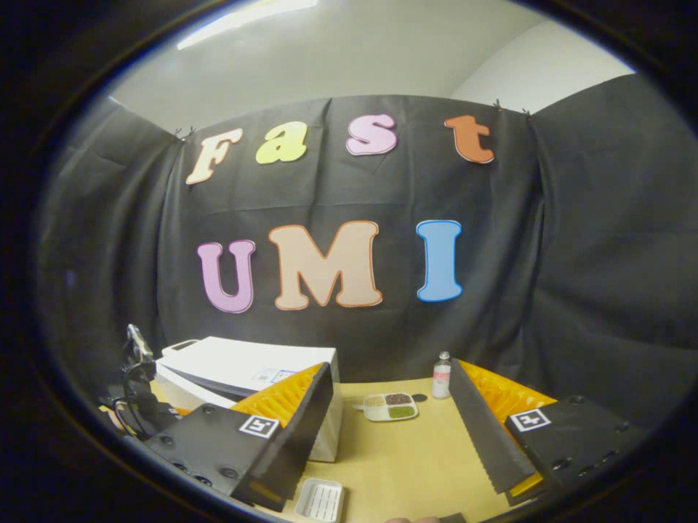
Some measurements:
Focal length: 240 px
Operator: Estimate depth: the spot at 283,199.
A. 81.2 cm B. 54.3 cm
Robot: A
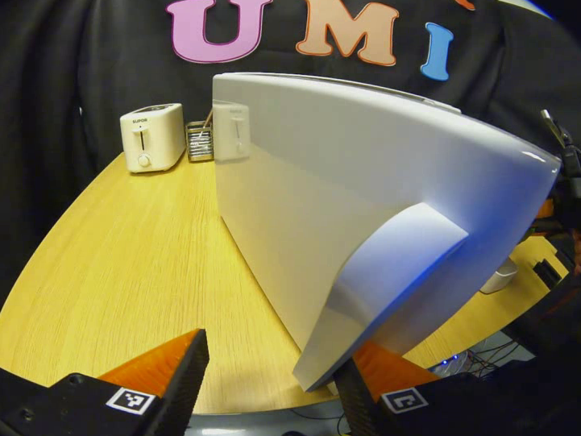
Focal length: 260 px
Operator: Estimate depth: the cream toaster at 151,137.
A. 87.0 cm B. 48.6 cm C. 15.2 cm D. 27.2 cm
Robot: B
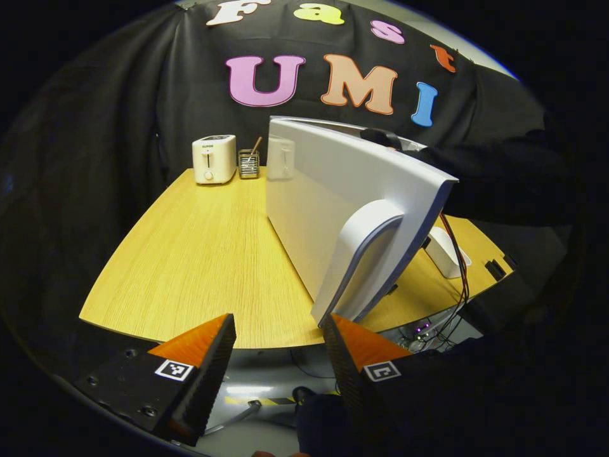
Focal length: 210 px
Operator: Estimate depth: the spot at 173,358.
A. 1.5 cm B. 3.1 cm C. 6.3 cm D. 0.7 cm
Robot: C
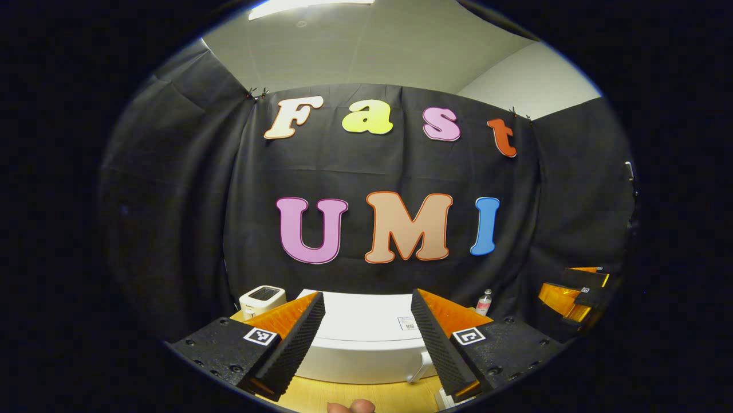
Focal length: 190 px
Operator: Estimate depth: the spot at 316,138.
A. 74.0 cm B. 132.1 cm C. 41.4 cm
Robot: A
